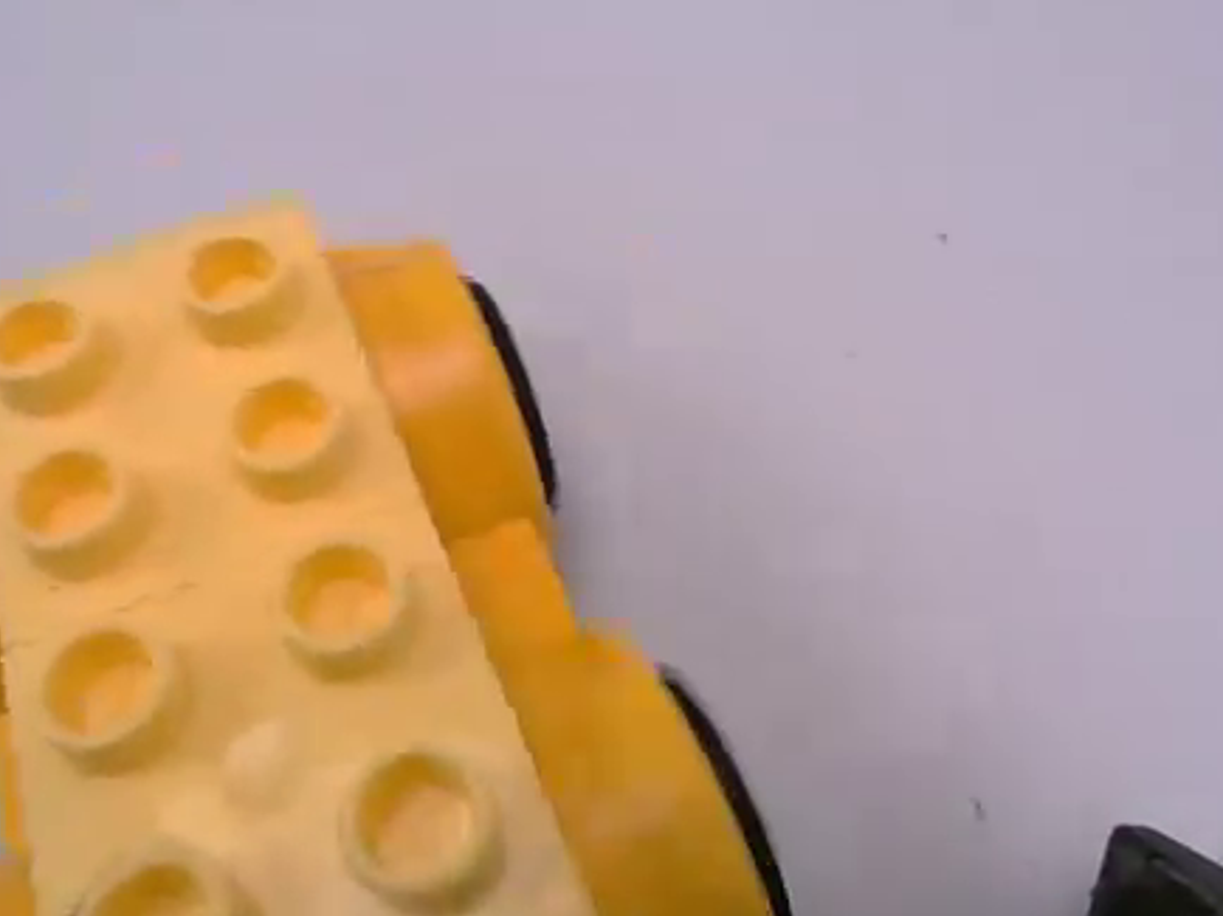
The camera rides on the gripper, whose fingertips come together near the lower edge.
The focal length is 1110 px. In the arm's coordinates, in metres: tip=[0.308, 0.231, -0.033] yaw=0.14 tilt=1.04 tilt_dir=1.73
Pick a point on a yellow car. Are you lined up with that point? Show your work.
Yellow car: at (263, 683)
Spot straight below the gripper: (552, 900)
Error right in the image ~ -0.017 m
Error up in the image ~ 0.006 m
Image right, in the arm's axes = (cos(yaw), sin(yaw)) = (cos(0.14), sin(0.14)) = (0.990, 0.140)
Image up, in the arm's axes = (-sin(yaw), cos(yaw)) = (-0.140, 0.990)
Move = error right * image right + error up * image up = -0.017 * (0.990, 0.140) + 0.006 * (-0.140, 0.990) = (-0.018, 0.004) m
Target = tip + move = (0.308, 0.231) + (-0.018, 0.004) = (0.290, 0.235) m
Distance to move = sqrt((-0.018)**2 + 0.004**2) = 0.018 m
Lined up (within 0.02 m)? 0.018 < 0.02, so yes
